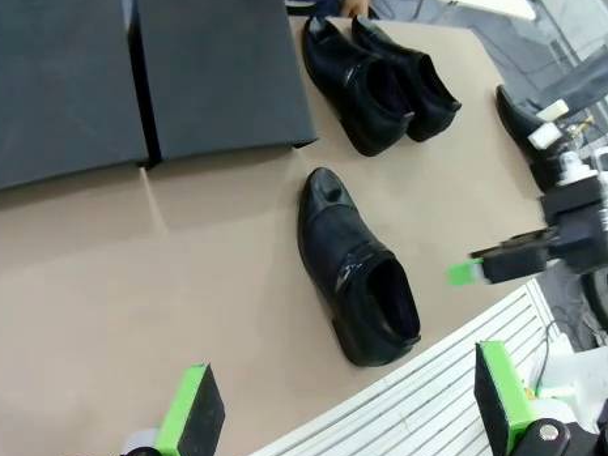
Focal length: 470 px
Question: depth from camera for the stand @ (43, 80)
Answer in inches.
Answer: 17.3 in.

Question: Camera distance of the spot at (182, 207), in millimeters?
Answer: 562 mm.

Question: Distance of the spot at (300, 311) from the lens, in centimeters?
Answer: 58.5 cm.

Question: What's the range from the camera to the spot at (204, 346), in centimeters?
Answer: 51.3 cm.

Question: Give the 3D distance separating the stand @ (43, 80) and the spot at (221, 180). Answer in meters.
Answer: 0.256 m.

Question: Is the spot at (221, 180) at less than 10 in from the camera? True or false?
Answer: False.

